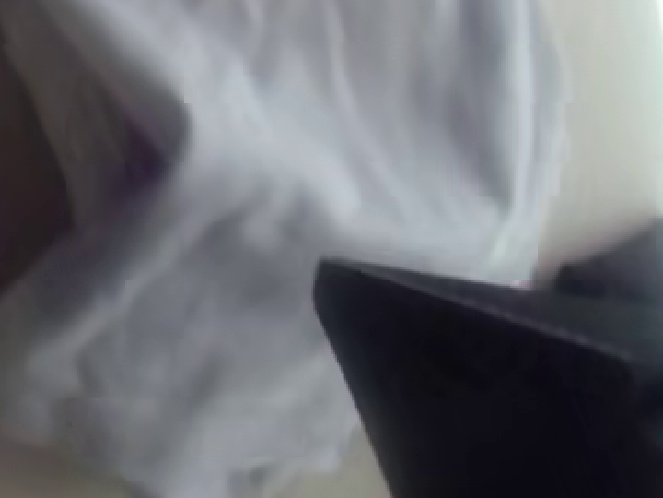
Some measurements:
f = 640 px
At what distance from the camera does pixel x=183, y=360 appear? 149 mm
I'm trying to figure out if pixel x=256, y=259 or pixel x=290, y=489 is closer to the camera. Which? Pixel x=256, y=259
Please report the distance between the lens and pixel x=196, y=0. 133 mm
Give an estimate of the distance between pixel x=288, y=67 and pixel x=582, y=63. 252 mm
How far does pixel x=468, y=373 lie from the point of view of this shot? 75 mm
Work out how far pixel x=582, y=63 is from the camera's viewpoint. 334 mm
If you stretched a string from pixel x=256, y=259 straight to pixel x=290, y=489, how long would it be? 148 mm
Say the depth of pixel x=288, y=67. 146 mm
